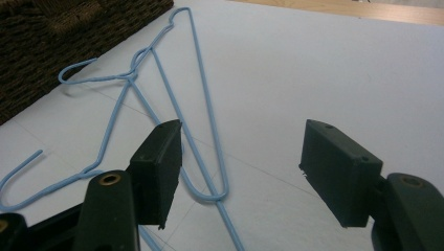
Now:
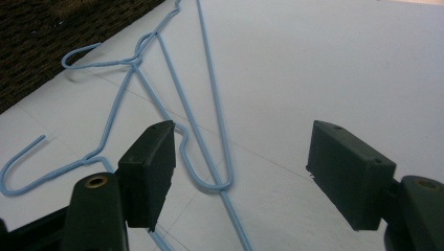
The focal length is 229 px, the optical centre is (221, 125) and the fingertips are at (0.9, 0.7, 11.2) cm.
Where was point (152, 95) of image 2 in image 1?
[148, 108]
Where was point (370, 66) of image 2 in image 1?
[354, 80]
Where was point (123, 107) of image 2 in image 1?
[119, 121]
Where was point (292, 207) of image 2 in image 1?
[285, 215]
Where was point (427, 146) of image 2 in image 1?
[408, 154]
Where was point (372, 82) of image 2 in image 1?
[356, 95]
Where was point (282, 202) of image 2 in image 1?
[275, 210]
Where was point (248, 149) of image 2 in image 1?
[242, 160]
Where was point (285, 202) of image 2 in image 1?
[278, 210]
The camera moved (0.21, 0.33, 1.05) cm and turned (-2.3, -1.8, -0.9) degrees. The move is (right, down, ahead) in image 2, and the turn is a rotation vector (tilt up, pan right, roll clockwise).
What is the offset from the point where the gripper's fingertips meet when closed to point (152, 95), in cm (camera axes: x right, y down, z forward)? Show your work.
In image 1: (148, 108)
Lens distortion: small
Without the rotation = (148, 108) rotated by (2.3, 1.8, 0.9) degrees = (156, 98)
Disparity in x = 156 - 152 = 4 px, too small to triangulate
Estimated depth ≈ 26.5 cm
Right of the camera = (x - centre x) * depth / focal length = (152 - 221) * 26.5 / 229 = -8.0 cm
Down from the camera = (y - centre y) * depth / focal length = (95 - 125) * 26.5 / 229 = -3.5 cm
Offset = (right, down, depth) - fingertips = (-8.0, -3.5, 26.5) - (0.9, 0.7, 11.2) = (-8.9, -4.2, 15.3) cm
Between the fingers? no
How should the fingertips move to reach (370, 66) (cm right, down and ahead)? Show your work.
In image 1: (354, 80)
Lens distortion: small
Without the rotation = (354, 80) rotated by (2.3, 1.8, 0.9) degrees = (366, 72)
Disparity in y = 72 - 66 = 6 px, too small to triangulate
Estimated depth ≈ 24.2 cm
Right of the camera ≈ 15.9 cm
Down from the camera ≈ -6.3 cm
Offset = (right, down, depth) - fingertips = (15.9, -6.3, 24.2) - (0.9, 0.7, 11.2) = (15.0, -7.0, 13.0) cm
Between the fingers? no
